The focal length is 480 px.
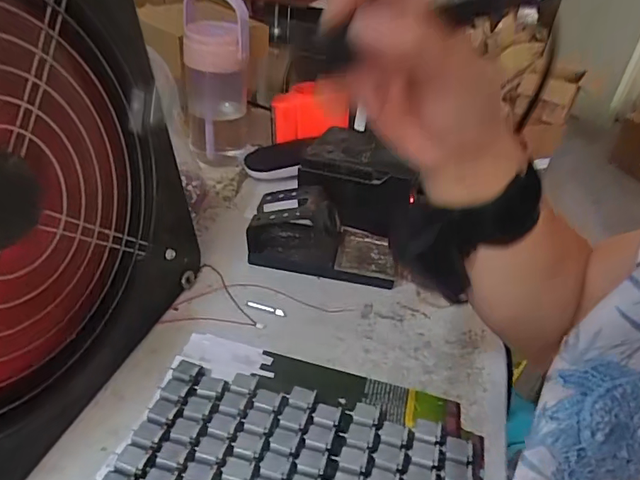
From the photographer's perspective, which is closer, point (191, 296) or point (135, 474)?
point (135, 474)

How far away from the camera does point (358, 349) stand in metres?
0.450

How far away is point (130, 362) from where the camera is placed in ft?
1.358

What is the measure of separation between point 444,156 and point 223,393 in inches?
9.81

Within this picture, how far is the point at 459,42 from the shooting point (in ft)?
0.792

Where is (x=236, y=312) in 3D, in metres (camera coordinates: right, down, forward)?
(-0.081, 0.070, 0.470)

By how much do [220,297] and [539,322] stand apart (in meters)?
0.292

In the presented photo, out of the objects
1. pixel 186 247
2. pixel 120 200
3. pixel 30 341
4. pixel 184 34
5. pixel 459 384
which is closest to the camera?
pixel 30 341

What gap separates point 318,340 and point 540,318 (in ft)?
0.648

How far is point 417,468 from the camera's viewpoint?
1.140 feet

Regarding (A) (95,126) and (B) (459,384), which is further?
(B) (459,384)

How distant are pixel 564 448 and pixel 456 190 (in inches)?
5.59

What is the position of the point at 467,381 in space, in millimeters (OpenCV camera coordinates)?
(133, 127, 435)

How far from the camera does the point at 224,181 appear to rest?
655 millimetres

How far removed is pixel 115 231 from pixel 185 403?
0.144 m

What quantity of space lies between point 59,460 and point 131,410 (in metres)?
0.056

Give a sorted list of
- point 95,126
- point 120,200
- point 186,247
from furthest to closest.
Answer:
point 186,247
point 120,200
point 95,126

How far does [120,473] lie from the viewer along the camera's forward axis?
325 millimetres

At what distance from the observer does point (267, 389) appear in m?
0.402

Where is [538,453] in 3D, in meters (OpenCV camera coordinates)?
(0.104, 0.102, 0.232)

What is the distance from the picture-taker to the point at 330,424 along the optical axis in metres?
0.366

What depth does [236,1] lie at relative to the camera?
55.2cm

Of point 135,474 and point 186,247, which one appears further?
point 186,247
